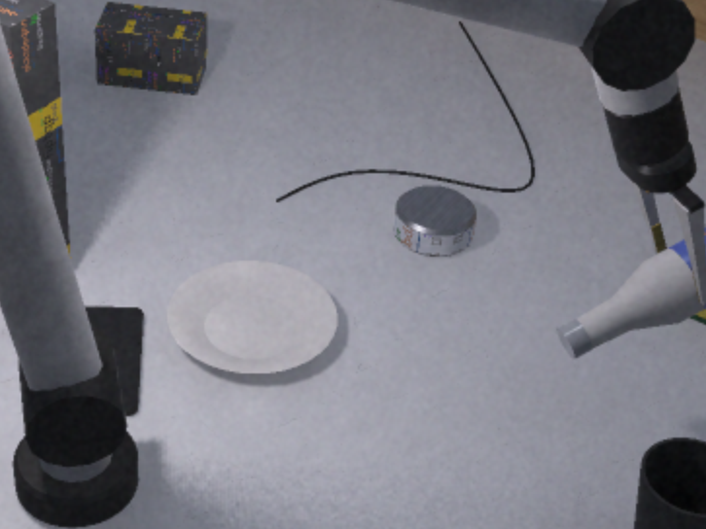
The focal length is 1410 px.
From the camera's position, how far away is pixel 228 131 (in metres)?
1.61

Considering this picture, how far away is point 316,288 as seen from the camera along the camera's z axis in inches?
54.32

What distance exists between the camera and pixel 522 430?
4.189 ft

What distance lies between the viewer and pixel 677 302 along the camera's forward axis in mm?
1180

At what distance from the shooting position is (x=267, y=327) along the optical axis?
53.18 inches

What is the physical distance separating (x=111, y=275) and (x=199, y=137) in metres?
0.26

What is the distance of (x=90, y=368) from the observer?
108.2 centimetres

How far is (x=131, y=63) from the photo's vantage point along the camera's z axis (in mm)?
1642

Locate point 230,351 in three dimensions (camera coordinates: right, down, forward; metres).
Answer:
(-0.115, 0.081, 1.321)

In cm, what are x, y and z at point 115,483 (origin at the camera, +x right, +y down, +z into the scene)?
(-19.3, 17.8, 114.5)

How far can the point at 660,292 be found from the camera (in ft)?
3.87
